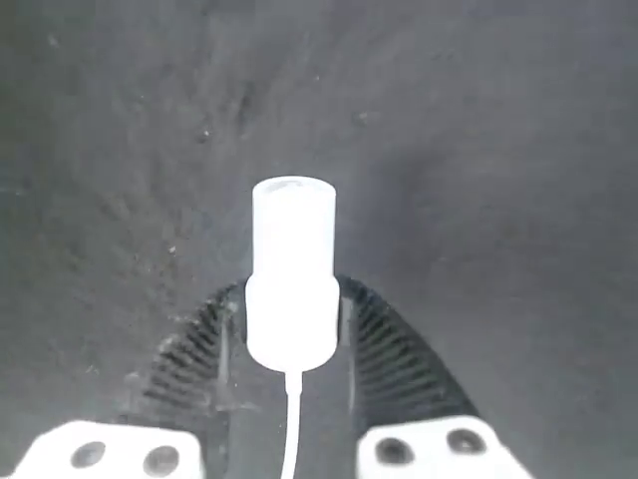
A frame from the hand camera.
In camera coordinates, the spot at (282, 336) has a depth of 12.1 cm.
The difference in camera distance, the spot at (32, 308) minus the spot at (114, 72), is 3.4 cm.
From the lens, the spot at (458, 433) is about 8.1 cm away.
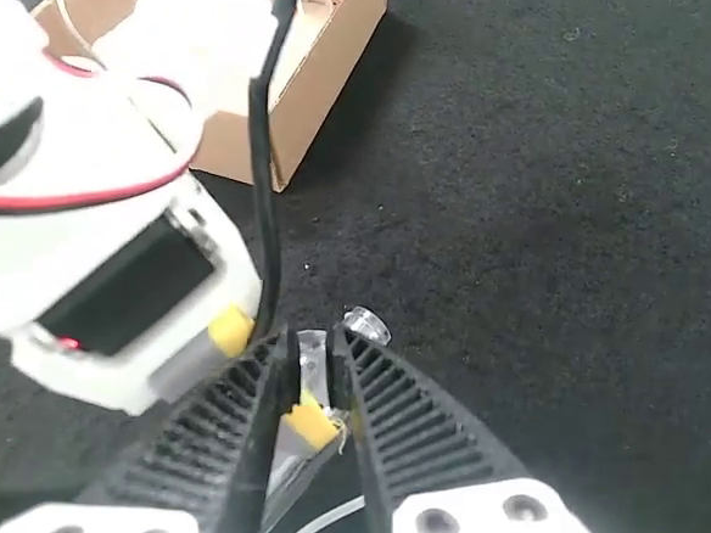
In camera coordinates, the spot at (563, 181) has a depth of 24.4 cm.
The difference in camera distance, the spot at (350, 145) minus the spot at (505, 516), is 19.1 cm.
From the lens, the spot at (549, 383) is about 20.0 cm away.
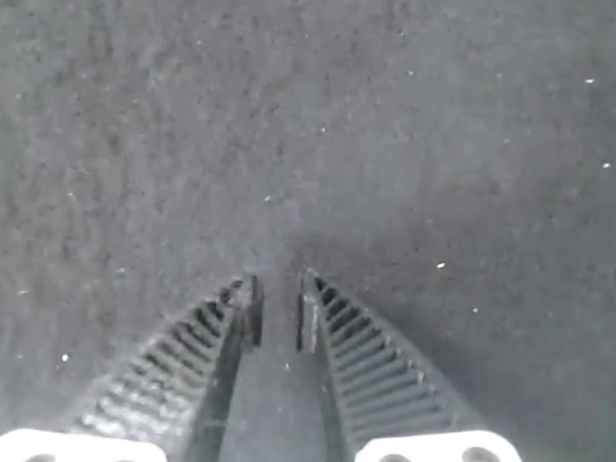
In camera coordinates, the spot at (444, 165) has a depth of 12.8 cm.
From the lens, the spot at (338, 181) is about 13.0 cm away.
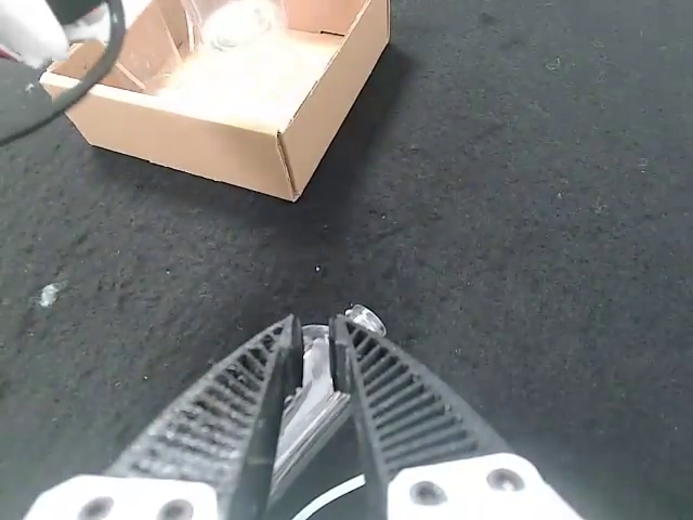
In camera coordinates, the spot at (475, 213) has a depth of 24.4 cm.
From the lens, the spot at (650, 20) is about 30.5 cm away.
